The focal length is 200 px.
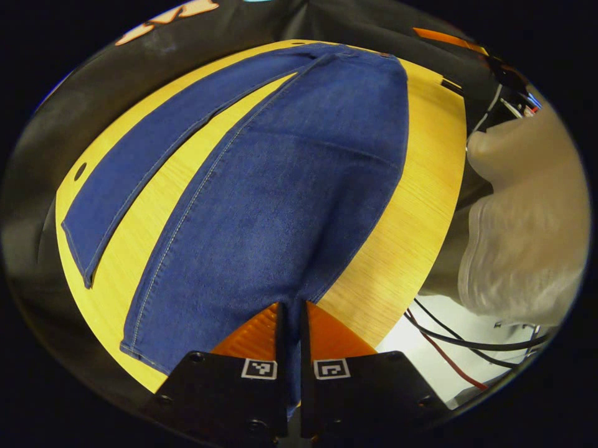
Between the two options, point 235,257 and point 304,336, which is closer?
point 304,336

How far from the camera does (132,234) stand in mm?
157

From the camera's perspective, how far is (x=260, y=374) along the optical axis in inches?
2.16

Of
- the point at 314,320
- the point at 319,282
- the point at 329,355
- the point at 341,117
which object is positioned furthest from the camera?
the point at 341,117

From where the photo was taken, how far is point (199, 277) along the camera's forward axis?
13.7 cm

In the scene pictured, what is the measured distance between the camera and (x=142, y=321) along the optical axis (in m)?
0.123

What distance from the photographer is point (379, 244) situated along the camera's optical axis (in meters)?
0.143

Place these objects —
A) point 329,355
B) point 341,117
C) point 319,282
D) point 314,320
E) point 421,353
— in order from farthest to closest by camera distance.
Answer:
1. point 421,353
2. point 341,117
3. point 319,282
4. point 314,320
5. point 329,355

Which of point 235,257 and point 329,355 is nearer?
point 329,355

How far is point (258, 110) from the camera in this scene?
0.204 meters

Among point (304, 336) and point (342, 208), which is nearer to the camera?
point (304, 336)

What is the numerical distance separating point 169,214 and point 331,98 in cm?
24.2

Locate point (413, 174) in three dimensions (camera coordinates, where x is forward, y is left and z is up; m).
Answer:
(0.164, -0.111, 0.054)

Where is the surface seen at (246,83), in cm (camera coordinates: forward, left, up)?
(24.4, 8.5, 26.8)

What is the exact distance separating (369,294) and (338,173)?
0.113 metres

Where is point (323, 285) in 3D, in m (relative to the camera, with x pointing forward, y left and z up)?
(0.136, -0.018, -0.050)

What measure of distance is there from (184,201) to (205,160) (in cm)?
5.4

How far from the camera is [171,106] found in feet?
0.793

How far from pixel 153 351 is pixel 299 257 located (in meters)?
0.178

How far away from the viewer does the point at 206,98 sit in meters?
0.234

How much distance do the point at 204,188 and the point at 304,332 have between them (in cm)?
15.7

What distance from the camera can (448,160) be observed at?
6.72 inches

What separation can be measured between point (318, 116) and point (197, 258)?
20.2 cm
